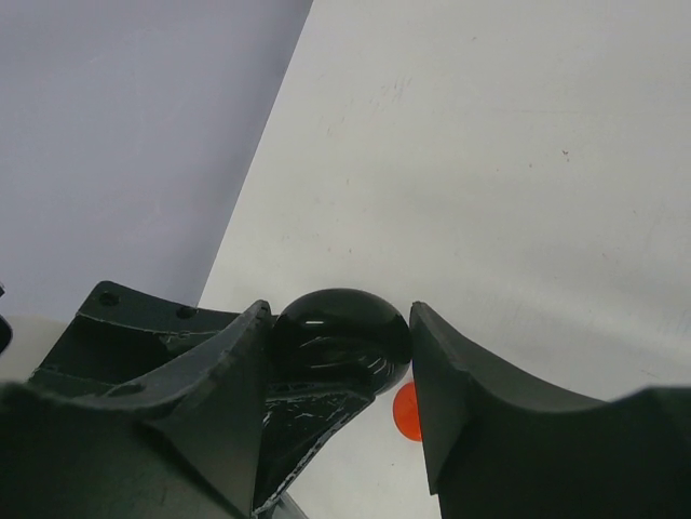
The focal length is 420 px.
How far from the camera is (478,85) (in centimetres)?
41.4

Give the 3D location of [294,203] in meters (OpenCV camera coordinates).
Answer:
(-0.073, -0.080, 0.577)

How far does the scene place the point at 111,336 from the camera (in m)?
0.18

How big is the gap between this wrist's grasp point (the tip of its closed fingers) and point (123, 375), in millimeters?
93

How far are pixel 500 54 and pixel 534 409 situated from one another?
16.92 inches

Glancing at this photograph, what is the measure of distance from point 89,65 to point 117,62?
38 mm

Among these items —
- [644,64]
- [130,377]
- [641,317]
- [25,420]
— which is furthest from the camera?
[644,64]

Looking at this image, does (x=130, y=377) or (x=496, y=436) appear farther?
(x=130, y=377)

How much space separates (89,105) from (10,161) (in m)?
0.13

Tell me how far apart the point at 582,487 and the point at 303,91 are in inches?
25.82

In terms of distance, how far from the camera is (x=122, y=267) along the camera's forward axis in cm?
68.8

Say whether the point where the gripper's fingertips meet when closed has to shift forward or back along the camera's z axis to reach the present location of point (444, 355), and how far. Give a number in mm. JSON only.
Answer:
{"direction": "back", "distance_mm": 49}

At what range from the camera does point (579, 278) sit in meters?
0.31

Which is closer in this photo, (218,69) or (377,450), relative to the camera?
(377,450)

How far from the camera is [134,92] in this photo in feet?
2.06

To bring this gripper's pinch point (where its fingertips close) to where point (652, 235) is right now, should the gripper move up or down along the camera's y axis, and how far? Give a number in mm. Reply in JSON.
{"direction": "up", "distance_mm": 36}

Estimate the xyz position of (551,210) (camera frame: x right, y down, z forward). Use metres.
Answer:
(0.164, -0.042, 0.336)

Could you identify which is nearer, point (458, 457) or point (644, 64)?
point (458, 457)

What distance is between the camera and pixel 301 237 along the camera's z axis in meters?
0.55

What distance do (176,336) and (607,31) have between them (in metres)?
0.39

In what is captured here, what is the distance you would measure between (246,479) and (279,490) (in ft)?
0.21

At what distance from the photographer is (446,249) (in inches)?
15.48

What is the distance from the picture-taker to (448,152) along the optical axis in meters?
0.42

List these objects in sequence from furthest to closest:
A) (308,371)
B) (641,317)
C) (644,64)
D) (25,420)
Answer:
(644,64)
(641,317)
(308,371)
(25,420)

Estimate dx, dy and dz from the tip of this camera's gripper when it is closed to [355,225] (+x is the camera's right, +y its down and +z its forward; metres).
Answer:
(0.011, -0.060, 0.335)

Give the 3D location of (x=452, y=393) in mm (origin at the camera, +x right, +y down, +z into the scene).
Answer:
(24, 29, 94)

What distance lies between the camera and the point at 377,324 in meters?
0.14
